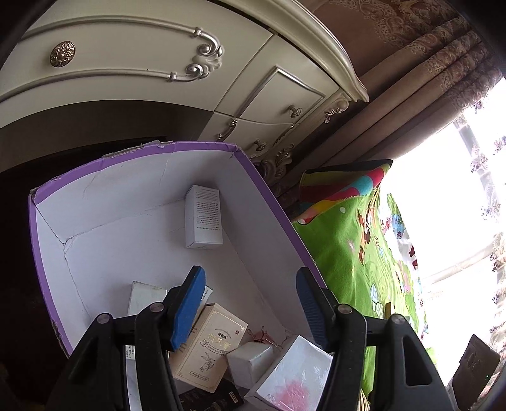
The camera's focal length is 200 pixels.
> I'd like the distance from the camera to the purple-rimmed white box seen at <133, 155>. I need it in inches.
~5.9 inches
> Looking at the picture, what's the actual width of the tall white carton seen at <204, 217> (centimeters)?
~5.0 centimeters
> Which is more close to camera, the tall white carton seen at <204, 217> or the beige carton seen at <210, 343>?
the beige carton
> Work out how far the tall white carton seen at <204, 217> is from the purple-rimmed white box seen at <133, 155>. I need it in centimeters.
~12.7 centimeters
